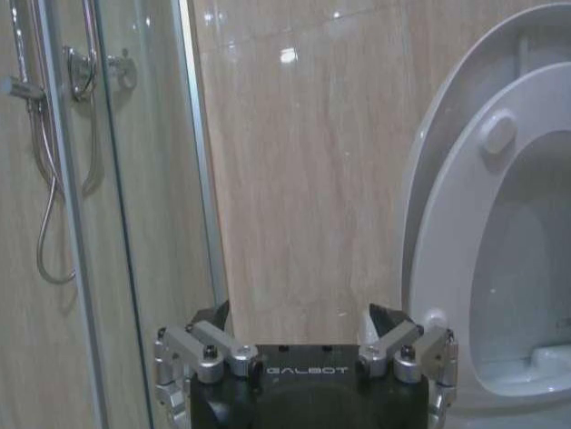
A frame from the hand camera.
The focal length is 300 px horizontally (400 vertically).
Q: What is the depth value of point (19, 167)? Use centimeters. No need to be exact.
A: 97
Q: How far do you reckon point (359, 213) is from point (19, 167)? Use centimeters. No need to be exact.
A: 109
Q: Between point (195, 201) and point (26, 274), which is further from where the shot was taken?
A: point (26, 274)
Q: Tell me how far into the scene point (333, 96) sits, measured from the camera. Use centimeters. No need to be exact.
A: 84
